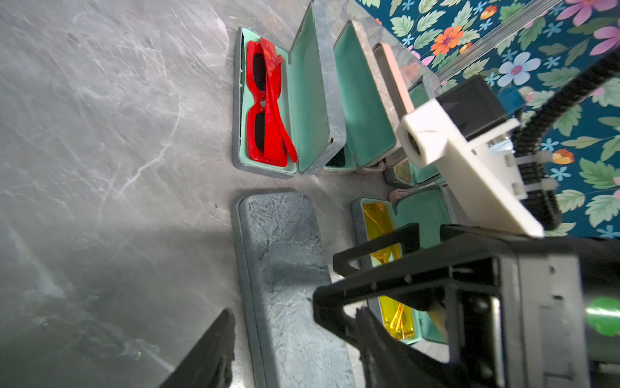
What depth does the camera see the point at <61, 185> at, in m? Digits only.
0.133
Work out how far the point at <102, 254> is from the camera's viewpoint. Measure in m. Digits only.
0.134
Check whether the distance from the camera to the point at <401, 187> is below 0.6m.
yes
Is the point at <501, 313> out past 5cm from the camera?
yes
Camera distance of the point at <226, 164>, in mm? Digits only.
200
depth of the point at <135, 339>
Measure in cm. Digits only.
13.0
